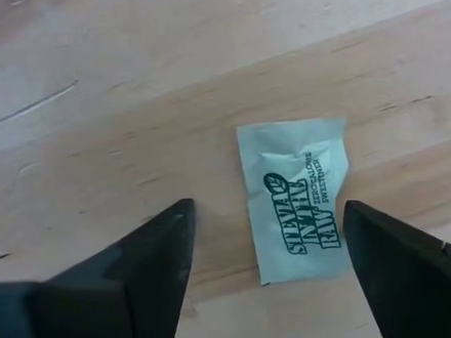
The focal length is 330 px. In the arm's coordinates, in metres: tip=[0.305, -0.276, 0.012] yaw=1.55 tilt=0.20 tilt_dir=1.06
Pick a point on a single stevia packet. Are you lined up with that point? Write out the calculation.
Single stevia packet: at (297, 199)
Where the gripper would land: (270, 213)
Error right in the image ≈ 0.009 m
Error up in the image ≈ 0.006 m
Image right, in the arm's axes = (cos(yaw), sin(yaw)) = (cos(1.55), sin(1.55)) = (0.021, 1.000)
Image up, in the arm's axes = (-sin(yaw), cos(yaw)) = (-1.000, 0.021)
Move = error right × image right + error up × image up = 0.009 × (0.021, 1.000) + 0.006 × (-1.000, 0.021) = (-0.006, 0.009) m
Target = tip + move = (0.305, -0.276) + (-0.006, 0.009) = (0.299, -0.267) m
Distance to move = √((-0.006)² + 0.009²) = 0.011 m
Lined up (within 0.02 m)? 0.011 < 0.02, so yes
